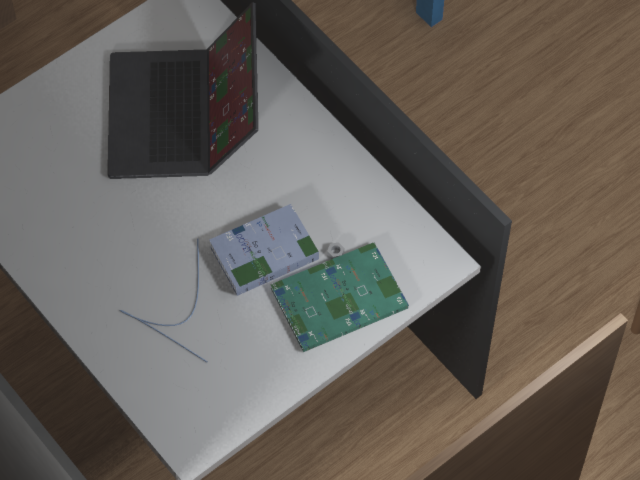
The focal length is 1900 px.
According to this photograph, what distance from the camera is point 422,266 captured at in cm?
403.0

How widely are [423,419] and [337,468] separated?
24.6 centimetres

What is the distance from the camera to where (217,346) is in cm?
393.9

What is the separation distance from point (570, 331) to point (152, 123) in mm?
1245

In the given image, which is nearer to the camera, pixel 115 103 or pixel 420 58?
pixel 115 103

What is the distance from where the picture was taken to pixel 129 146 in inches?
163.98

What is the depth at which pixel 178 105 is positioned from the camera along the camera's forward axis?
4216 mm

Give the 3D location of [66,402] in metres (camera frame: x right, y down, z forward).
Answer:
(-0.622, 0.399, 4.667)

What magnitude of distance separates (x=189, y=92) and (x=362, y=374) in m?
0.902

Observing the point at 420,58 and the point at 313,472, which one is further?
the point at 420,58

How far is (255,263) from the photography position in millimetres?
3998

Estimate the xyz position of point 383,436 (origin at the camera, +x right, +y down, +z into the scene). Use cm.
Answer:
(15.4, 47.7, 462.1)

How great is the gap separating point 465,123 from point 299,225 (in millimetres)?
1143

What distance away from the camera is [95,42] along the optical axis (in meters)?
4.316

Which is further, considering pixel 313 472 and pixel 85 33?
pixel 85 33

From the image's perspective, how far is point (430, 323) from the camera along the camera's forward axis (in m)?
4.620

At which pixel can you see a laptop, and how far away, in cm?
[183, 105], 421.8 cm

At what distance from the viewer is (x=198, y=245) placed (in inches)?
159.60
